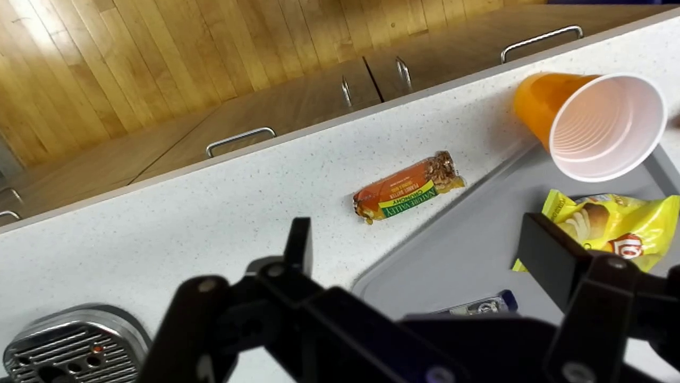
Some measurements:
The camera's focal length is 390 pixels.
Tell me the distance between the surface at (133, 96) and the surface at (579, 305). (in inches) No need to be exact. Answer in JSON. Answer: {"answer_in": 58}
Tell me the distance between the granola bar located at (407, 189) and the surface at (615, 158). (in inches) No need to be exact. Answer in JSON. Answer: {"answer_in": 8}
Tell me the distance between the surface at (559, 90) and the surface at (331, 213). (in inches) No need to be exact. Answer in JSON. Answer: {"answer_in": 11}
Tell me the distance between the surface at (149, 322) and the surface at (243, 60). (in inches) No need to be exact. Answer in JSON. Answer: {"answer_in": 36}
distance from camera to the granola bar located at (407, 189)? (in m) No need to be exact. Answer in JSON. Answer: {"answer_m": 0.44}
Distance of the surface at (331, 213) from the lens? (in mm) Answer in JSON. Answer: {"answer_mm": 483}
